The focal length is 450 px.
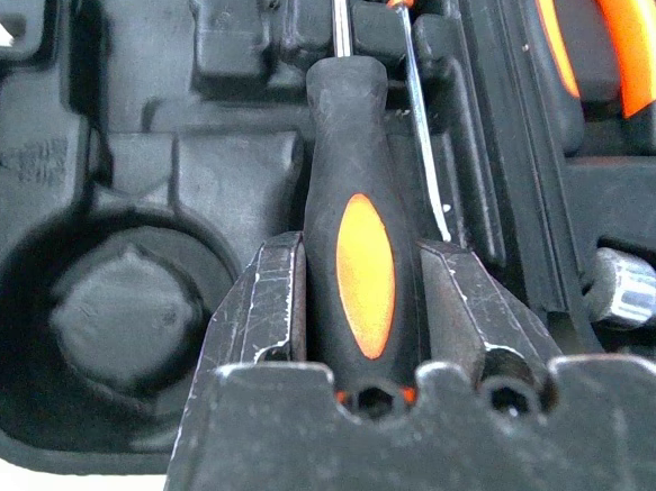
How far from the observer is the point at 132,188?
108 mm

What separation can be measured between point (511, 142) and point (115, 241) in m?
0.104

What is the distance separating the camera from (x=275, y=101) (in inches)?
5.06

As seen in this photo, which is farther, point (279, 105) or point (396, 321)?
point (279, 105)

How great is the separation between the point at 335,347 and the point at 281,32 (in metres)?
0.094

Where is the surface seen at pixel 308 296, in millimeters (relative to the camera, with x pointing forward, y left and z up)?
(87, 4, -10)

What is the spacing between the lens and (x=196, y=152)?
0.111 meters

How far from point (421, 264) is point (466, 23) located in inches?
3.22

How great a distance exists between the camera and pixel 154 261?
99 millimetres

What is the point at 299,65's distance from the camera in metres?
0.127

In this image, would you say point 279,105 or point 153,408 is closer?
point 153,408

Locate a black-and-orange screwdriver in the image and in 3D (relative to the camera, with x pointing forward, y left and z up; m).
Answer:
(360, 252), at (0.086, -0.006, -0.001)

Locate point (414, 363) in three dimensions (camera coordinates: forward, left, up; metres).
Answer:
(0.081, -0.016, -0.021)

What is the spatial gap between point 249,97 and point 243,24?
0.067 ft

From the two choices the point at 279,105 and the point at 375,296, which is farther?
the point at 279,105

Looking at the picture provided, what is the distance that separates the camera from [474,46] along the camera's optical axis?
12.7 cm

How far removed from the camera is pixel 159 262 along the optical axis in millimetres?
100

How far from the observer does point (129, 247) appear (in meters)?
0.101
